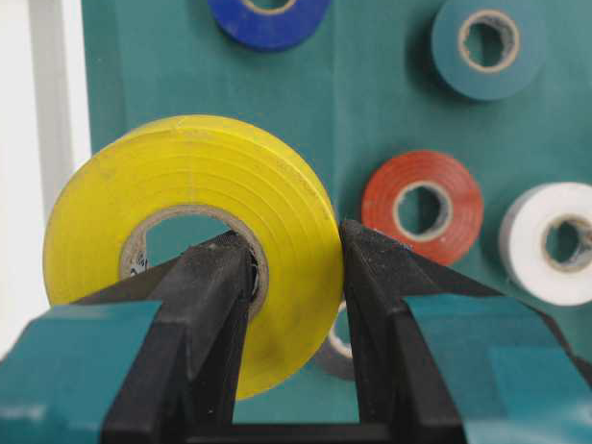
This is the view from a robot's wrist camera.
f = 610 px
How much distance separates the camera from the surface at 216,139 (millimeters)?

139 mm

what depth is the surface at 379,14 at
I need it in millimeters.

383 mm

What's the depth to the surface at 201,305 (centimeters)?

10.2 cm

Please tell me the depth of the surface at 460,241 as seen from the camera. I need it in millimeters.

375 mm

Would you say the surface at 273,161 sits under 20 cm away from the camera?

Yes

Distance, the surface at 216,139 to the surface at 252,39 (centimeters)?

24.1 cm

